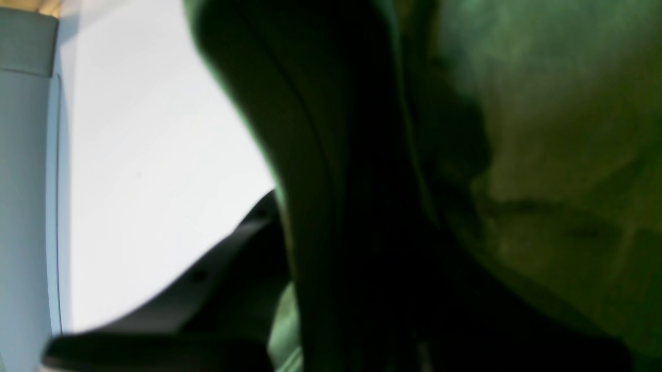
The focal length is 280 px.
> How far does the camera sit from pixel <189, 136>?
approx. 7.2 inches
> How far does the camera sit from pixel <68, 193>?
approx. 12.3 inches
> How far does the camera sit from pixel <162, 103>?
approx. 7.8 inches
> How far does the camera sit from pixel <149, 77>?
approx. 8.1 inches
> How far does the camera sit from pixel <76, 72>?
approx. 11.2 inches
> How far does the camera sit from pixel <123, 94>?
approx. 9.0 inches
